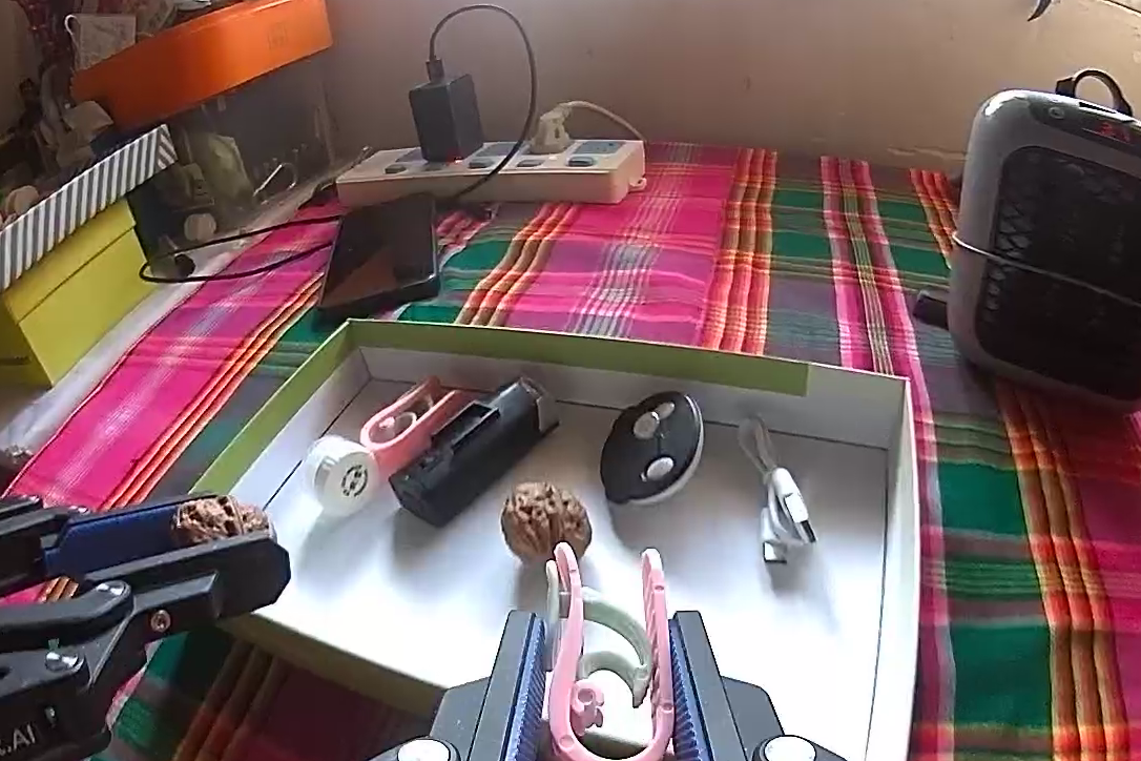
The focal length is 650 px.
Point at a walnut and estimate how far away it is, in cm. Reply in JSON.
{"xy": [539, 515], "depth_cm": 19.2}
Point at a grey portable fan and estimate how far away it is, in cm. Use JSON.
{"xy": [1082, 240], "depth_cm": 18.6}
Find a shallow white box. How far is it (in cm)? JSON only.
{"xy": [393, 605], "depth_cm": 20.1}
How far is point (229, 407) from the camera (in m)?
0.295
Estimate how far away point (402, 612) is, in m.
0.199
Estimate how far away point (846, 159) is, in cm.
45.2
